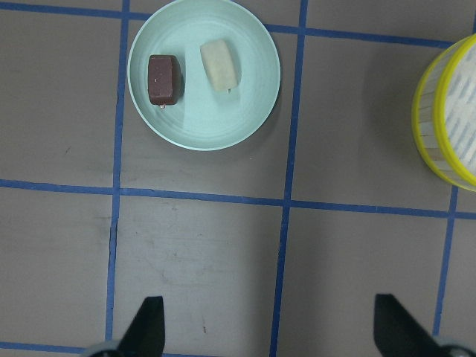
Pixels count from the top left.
[request] In the image, to point at the plate at (x=201, y=126), up or down for the end effector?
A: up B: down
[reply] A
[request] Where is the plate at (x=201, y=126) left-right relative to the gripper fingers, and how far?
A: right 66 millimetres B: left 66 millimetres
[reply] B
[request] What's the distance from my viewpoint to the plate at (x=201, y=126)?
A: 229 millimetres B: 476 millimetres C: 53 millimetres D: 110 millimetres
[reply] B
